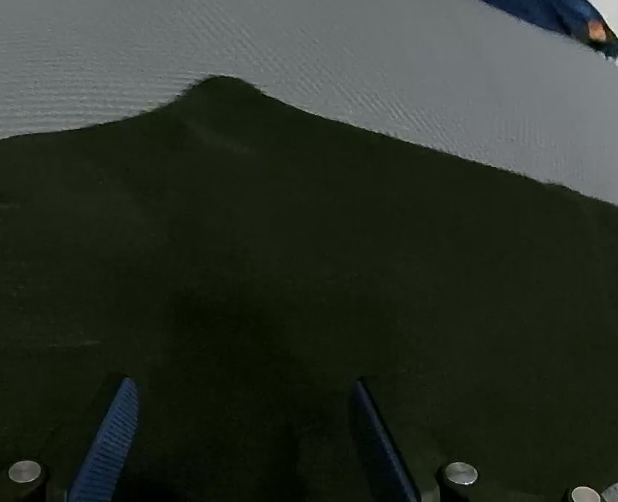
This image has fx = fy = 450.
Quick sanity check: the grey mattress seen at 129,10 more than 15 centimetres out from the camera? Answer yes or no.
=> yes
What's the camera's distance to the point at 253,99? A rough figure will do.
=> 21 centimetres from the camera.
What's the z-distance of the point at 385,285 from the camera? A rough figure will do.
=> It's 20 centimetres away.
